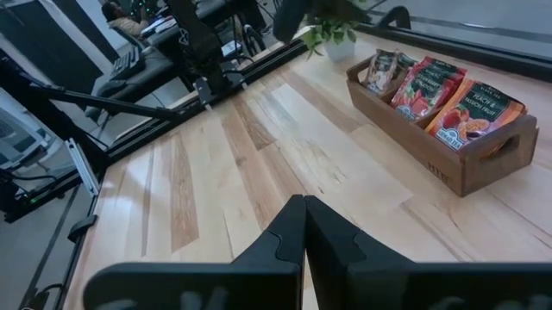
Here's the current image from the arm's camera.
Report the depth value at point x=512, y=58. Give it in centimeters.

37.4 centimeters

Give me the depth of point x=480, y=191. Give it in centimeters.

28.0 centimeters

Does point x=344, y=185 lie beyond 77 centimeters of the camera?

no

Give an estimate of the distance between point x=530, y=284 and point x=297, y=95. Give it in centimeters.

56.2 centimeters

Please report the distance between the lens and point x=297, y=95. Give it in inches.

22.8 inches

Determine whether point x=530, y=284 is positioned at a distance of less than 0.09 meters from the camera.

yes

